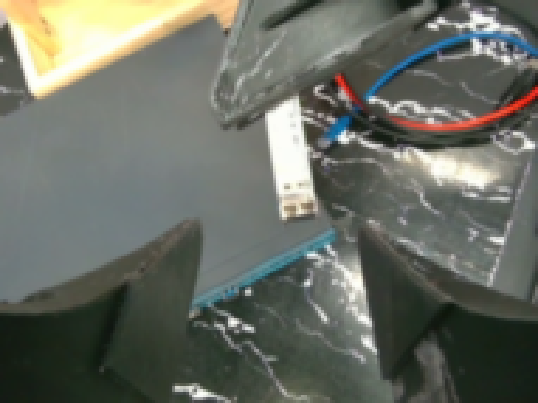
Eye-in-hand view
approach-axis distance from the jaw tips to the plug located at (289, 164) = 0.013 m.
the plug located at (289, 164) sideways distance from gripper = 0.004 m to the right.
